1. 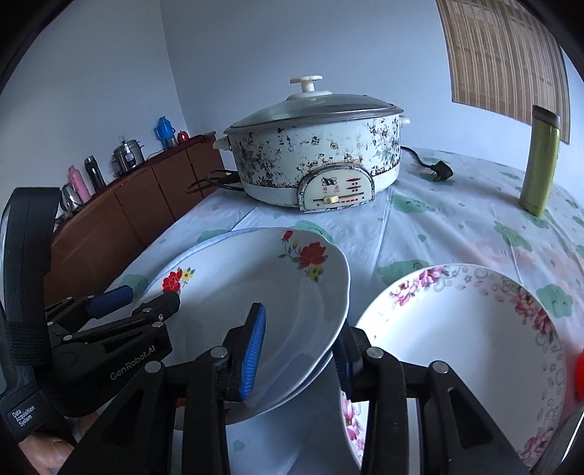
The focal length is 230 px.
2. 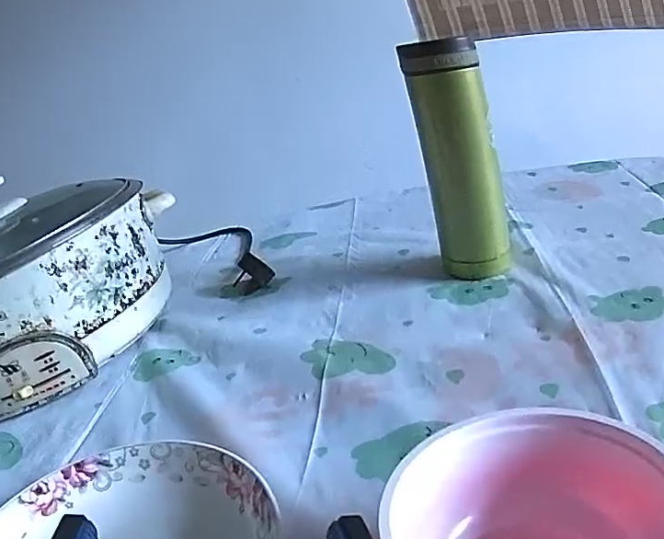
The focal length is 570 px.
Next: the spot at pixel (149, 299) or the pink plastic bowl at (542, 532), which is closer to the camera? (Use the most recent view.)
the pink plastic bowl at (542, 532)
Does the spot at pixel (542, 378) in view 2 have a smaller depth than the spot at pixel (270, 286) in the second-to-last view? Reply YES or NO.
NO
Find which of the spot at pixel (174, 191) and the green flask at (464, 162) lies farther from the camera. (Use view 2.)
the spot at pixel (174, 191)
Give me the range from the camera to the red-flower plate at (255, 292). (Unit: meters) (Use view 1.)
0.180 m
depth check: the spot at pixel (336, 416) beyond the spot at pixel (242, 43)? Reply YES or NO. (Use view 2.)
NO
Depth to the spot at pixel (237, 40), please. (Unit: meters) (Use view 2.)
1.671 m
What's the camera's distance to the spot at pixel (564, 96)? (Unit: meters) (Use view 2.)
1.662 m
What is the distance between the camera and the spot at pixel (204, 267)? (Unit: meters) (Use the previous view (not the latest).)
0.196 m
